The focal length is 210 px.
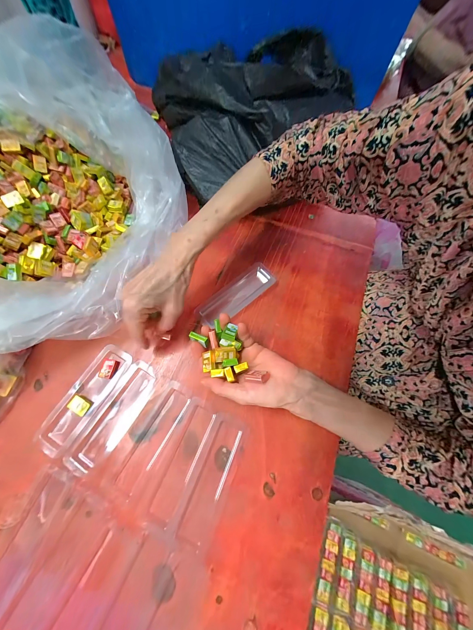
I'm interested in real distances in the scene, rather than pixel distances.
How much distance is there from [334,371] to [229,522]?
0.221 meters

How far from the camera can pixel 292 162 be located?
26.1 cm

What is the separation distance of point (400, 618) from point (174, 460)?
63.0cm

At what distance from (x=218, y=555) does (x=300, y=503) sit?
10.2 centimetres

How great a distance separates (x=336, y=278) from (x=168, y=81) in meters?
0.454

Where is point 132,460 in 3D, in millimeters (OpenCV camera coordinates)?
(-126, 177, 256)

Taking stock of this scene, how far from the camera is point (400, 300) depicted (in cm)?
32.1

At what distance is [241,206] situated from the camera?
0.848 feet

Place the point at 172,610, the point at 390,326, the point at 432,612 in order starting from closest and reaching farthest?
the point at 172,610 < the point at 390,326 < the point at 432,612

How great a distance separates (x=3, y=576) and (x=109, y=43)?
4.028ft

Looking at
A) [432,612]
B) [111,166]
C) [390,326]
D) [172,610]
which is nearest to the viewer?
[172,610]

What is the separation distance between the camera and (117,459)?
25.6 centimetres

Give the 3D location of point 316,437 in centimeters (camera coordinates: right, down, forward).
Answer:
(10.2, 15.5, 27.1)

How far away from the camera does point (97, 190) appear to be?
1.224ft

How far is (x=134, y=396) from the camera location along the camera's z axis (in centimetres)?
28.4

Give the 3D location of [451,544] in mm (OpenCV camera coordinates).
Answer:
(284, 304, 289)

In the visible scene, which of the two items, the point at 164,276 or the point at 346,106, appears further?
the point at 346,106

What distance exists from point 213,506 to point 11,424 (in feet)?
0.908

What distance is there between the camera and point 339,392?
10.17 inches

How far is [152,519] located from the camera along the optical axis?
0.772 ft

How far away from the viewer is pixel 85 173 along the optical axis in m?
0.378

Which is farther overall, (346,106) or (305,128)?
(346,106)

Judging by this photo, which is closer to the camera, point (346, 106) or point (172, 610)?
point (172, 610)
